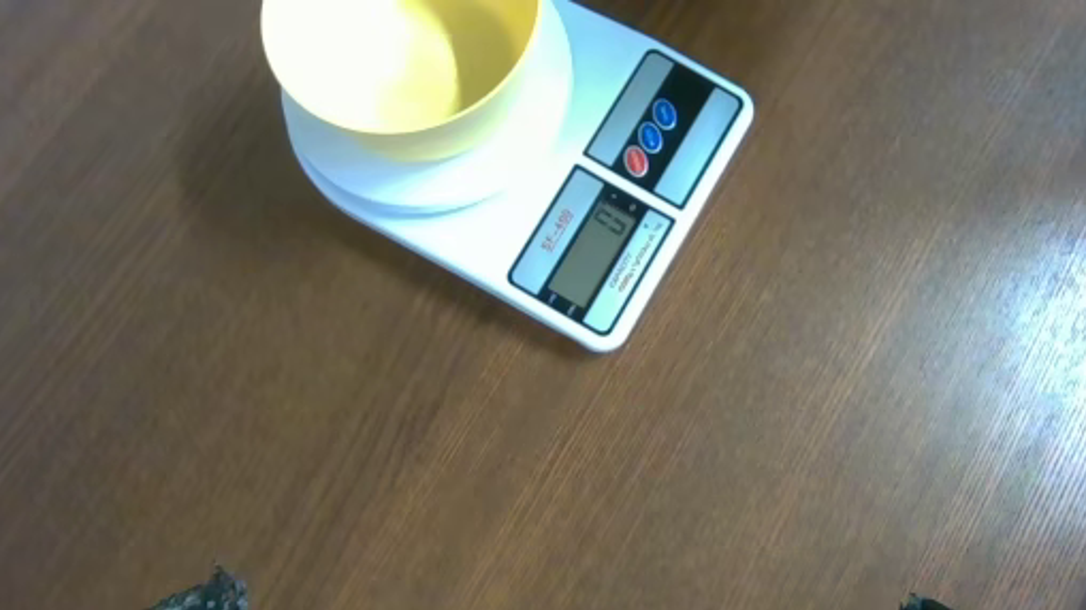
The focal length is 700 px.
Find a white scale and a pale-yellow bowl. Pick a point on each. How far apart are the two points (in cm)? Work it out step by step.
White scale: at (555, 214), depth ≈ 33.1 cm
Pale-yellow bowl: at (397, 67), depth ≈ 33.0 cm
Gap across the image ≈ 10.4 cm
Depth gap = 33.1 − 33.0 = 0.1 cm
Total distance = √(gap across the image² + depth gap²) = √(10.4² + 0.1²) = 10.4 cm
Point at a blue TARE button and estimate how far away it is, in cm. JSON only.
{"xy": [664, 109], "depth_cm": 34.1}
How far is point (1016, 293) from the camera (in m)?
0.333
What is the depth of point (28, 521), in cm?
33.9
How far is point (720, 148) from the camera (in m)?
0.341
